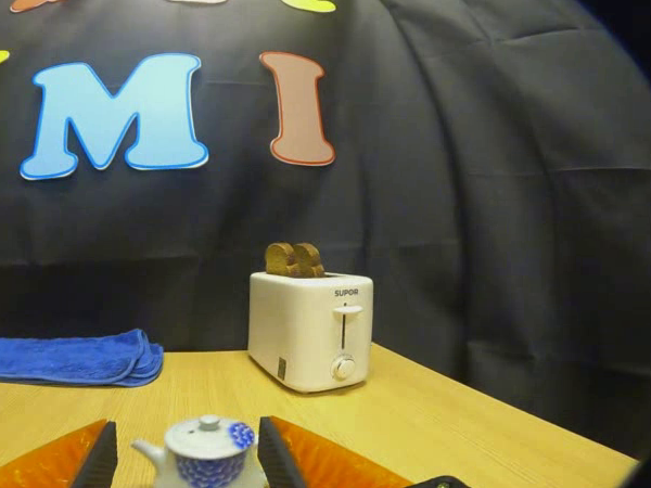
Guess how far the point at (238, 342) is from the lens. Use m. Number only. 0.598
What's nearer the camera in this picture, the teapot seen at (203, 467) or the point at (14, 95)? teapot seen at (203, 467)
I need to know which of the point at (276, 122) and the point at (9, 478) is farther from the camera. point at (276, 122)
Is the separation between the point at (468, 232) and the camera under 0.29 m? no
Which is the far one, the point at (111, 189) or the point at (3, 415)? point at (111, 189)
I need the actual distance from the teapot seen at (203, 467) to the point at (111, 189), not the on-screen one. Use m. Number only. 0.532
